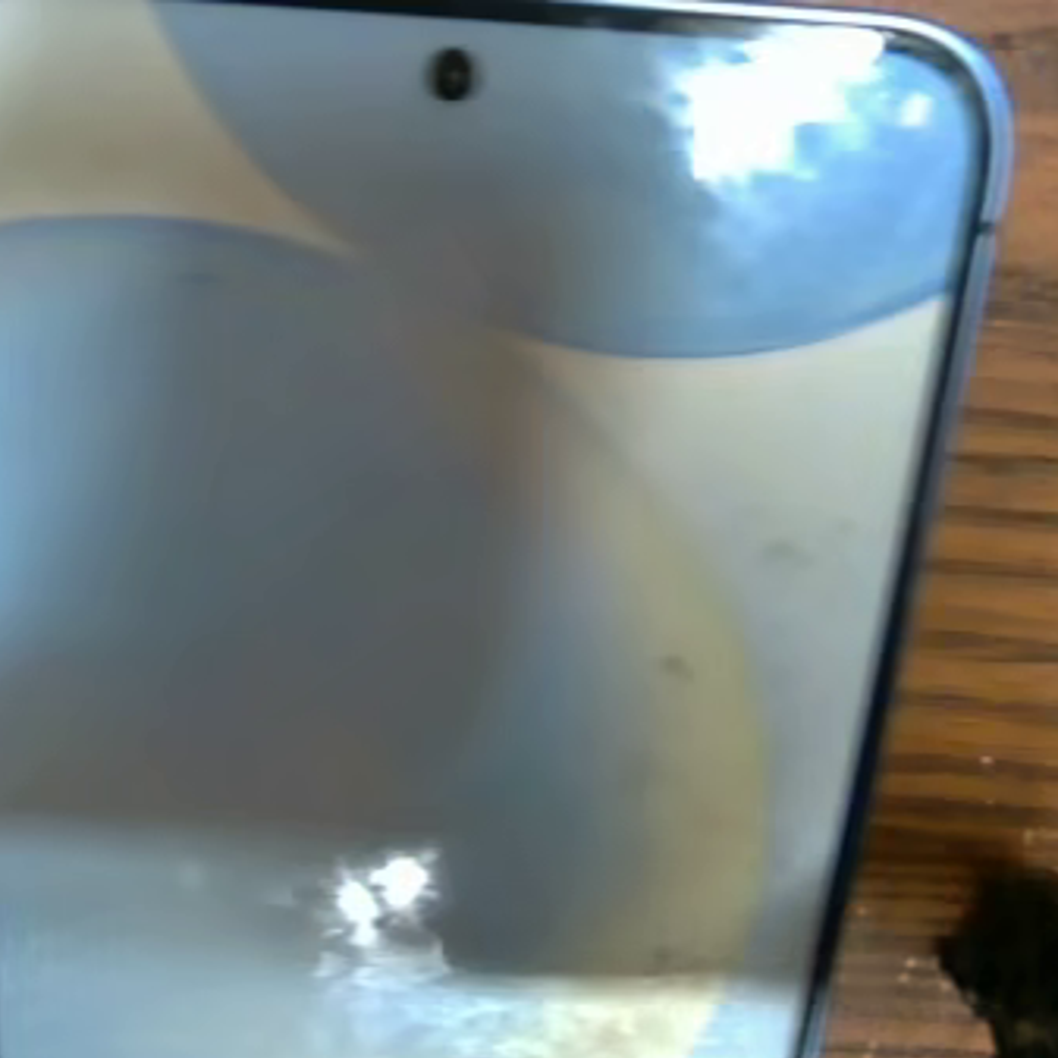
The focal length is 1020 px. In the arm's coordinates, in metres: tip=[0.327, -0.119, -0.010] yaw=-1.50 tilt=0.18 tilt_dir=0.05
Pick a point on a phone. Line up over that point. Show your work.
Phone: pixel (447, 302)
Spot straight below the gripper: (435, 928)
Error right in the picture ≈ 0.000 m
Error up in the picture ≈ 0.056 m
Picture right, in the arm's axes = (cos(yaw), sin(yaw)) = (cos(-1.50), sin(-1.50)) = (0.071, -0.997)
Picture up, in the arm's axes = (-sin(yaw), cos(yaw)) = (0.997, 0.071)
Move = error right * picture right + error up * picture up = 0.000 * (0.071, -0.997) + 0.056 * (0.997, 0.071) = (0.056, 0.004) m
Goal = tip + move = (0.327, -0.119) + (0.056, 0.004) = (0.383, -0.115) m
Length of the move = sqrt(0.056^2 + 0.004^2) = 0.056 m
Lined up already (within 0.02 m)? 0.056 >= 0.02, so no
